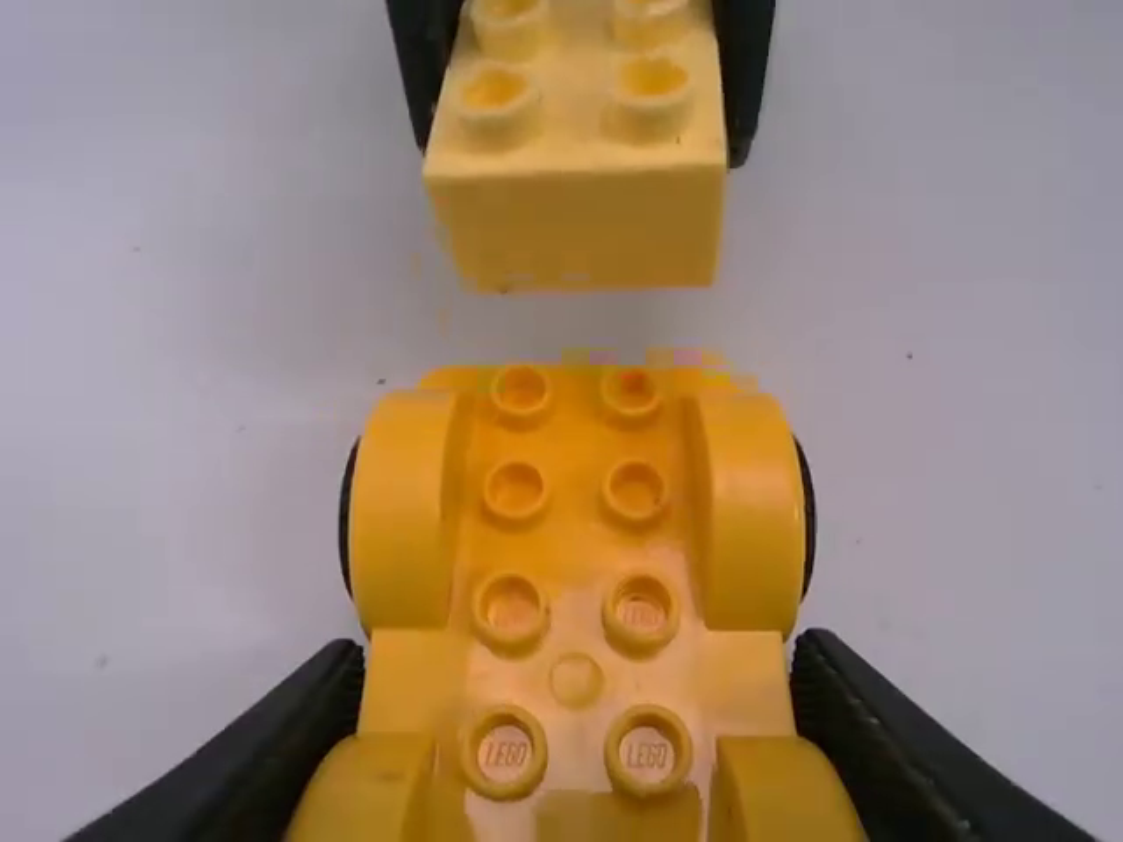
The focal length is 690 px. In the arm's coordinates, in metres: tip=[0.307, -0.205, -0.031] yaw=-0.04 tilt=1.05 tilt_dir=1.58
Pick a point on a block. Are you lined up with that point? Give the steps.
Block: pixel (579, 209)
Where the gripper would land if lowered vertically: (580, 676)
Error right in the image ≈ 0.004 m
Error up in the image ≈ 0.037 m
Image right, in the arm's axes = (cos(yaw), sin(yaw)) = (cos(-0.04), sin(-0.04)) = (0.999, -0.040)
Image up, in the arm's axes = (-sin(yaw), cos(yaw)) = (0.040, 0.999)
Move = error right · image right + error up · image up = 0.004 · (0.999, -0.040) + 0.037 · (0.040, 0.999) = (0.005, 0.037) m
Goal = tip + move = (0.307, -0.205) + (0.005, 0.037) = (0.312, -0.168) m
Length of the move = √(0.005² + 0.037²) = 0.037 m
Lined up (within 0.02 m)? 0.037 ≥ 0.02, so no
